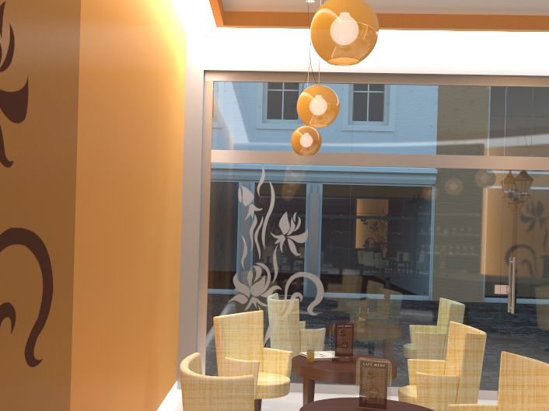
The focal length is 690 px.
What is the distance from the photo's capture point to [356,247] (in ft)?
24.8

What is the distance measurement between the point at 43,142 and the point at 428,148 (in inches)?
211

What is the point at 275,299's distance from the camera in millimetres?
7546

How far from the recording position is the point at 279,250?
7570 mm

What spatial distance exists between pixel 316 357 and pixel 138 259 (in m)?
1.75

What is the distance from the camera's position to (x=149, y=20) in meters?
5.41

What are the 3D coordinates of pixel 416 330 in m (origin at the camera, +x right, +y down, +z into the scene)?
(1.54, 1.37, 7.54)

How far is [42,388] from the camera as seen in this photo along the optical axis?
3011mm

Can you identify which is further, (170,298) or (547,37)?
(547,37)

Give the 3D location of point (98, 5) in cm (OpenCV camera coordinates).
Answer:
(-99, -112, 387)

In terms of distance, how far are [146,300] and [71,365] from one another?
2068mm

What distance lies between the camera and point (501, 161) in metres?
7.60

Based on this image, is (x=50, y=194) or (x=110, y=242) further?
(x=110, y=242)

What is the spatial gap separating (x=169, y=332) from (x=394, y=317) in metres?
2.48

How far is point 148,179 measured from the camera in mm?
5482

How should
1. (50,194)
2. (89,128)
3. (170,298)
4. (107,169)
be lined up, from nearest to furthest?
1. (50,194)
2. (89,128)
3. (107,169)
4. (170,298)

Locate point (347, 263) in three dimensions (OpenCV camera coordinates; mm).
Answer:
(801, 640, 7564)

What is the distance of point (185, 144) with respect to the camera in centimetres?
753

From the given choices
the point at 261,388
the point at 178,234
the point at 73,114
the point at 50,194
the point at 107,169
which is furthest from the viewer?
the point at 178,234

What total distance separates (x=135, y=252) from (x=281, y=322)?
2.88 m

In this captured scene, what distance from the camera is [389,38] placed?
7576 millimetres

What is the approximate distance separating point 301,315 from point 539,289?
8.46 ft

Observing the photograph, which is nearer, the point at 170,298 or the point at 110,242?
the point at 110,242
